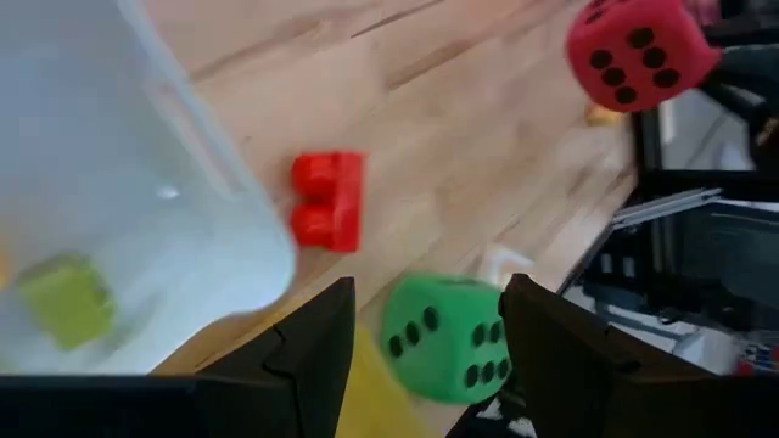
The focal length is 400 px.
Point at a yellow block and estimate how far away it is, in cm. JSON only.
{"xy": [369, 415], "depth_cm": 31.7}
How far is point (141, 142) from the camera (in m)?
0.20
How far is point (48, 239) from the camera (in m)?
0.17
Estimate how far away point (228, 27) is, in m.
0.22
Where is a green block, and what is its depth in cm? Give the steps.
Position in the image: (63, 287)
Endpoints: (48, 260), (88, 340)
Span in the image = √((88 - 48)² + (340 - 260)²) = 89 px
Actual span ≈ 4.0 cm
Distance from the camera = focal length × actual span / span in the image = 400 × 4.0 / 89 = 18.0 cm
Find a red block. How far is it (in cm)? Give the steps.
Position in the image: (325, 172)
Endpoints: (324, 246), (328, 154)
Span in the image = √((328 - 324)² + (246 - 154)²) = 92 px
Actual span ≈ 5.6 cm
Distance from the camera = focal length × actual span / span in the image = 400 × 5.6 / 92 = 24.3 cm
